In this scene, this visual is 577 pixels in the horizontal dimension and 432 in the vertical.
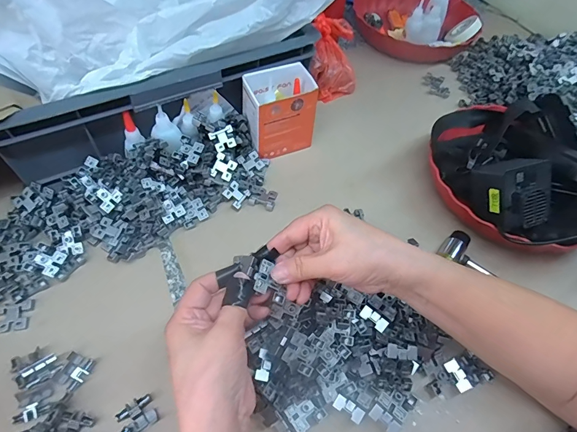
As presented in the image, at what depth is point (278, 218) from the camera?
18.16 inches

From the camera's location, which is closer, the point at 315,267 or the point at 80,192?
the point at 315,267

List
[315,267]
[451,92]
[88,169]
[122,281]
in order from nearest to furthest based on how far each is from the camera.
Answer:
[315,267] < [122,281] < [88,169] < [451,92]

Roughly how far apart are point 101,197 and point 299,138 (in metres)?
0.27

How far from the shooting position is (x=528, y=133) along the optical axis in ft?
1.64

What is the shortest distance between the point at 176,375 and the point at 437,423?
24.8cm

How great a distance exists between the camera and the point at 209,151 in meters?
0.47

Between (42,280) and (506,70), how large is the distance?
77.0cm

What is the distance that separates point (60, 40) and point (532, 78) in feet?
2.21

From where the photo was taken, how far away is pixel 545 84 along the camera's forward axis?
577mm

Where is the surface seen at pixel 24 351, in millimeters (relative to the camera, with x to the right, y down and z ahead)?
(-251, 129, 346)

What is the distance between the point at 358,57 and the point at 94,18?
458 mm

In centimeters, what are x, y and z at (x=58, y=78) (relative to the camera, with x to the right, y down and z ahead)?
(-25.0, -14.9, 39.5)

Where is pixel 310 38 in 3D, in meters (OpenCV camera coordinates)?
(0.030, -0.239, 0.491)

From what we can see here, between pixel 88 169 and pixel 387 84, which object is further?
pixel 387 84

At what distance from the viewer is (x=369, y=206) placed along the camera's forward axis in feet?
1.60

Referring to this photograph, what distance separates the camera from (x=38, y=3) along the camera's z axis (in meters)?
0.34

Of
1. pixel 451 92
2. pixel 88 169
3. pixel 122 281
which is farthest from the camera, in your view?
pixel 451 92

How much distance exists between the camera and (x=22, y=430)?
0.31 meters

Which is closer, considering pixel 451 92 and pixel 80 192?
pixel 80 192

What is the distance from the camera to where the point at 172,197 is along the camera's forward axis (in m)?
0.44

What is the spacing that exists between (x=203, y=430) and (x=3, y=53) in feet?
1.34

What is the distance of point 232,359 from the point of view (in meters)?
0.25
